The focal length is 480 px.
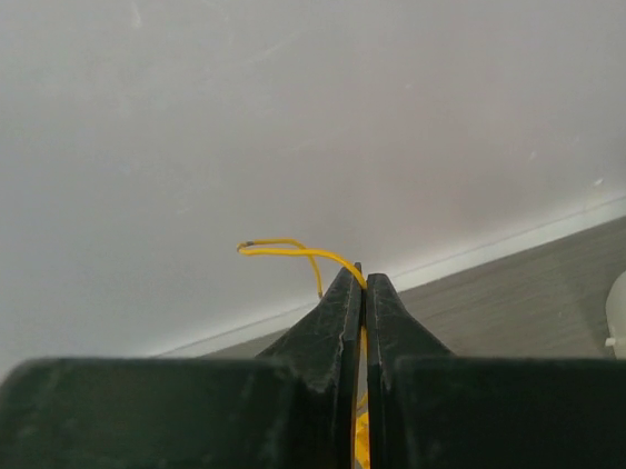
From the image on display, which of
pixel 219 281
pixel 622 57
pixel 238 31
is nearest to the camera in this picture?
pixel 238 31

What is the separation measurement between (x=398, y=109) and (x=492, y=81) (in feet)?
0.250

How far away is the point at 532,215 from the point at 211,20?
38.0 cm

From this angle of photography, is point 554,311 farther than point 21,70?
Yes

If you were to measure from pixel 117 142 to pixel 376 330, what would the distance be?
33.6 cm

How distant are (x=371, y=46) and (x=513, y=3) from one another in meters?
0.100

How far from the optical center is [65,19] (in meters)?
0.299

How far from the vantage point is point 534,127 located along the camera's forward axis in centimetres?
40.2

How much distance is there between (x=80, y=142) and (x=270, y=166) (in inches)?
5.54

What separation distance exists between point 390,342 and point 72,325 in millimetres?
574

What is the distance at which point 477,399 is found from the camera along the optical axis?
32mm

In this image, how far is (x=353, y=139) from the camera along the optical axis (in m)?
0.395

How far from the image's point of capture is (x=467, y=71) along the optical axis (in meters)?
0.350

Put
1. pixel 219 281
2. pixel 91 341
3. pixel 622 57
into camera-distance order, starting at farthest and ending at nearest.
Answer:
pixel 91 341
pixel 219 281
pixel 622 57

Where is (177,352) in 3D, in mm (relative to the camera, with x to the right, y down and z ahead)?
(-173, 154, 652)

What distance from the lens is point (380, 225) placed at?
1.612 ft

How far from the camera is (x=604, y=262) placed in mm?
468

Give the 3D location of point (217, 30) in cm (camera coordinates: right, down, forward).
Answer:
(-6.0, -12.9, 31.1)

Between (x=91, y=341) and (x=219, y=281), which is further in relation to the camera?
(x=91, y=341)

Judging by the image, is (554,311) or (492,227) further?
(492,227)

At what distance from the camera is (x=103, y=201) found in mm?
427

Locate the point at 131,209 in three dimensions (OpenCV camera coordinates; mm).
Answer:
(-155, -22, 438)

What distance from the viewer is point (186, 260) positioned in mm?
506
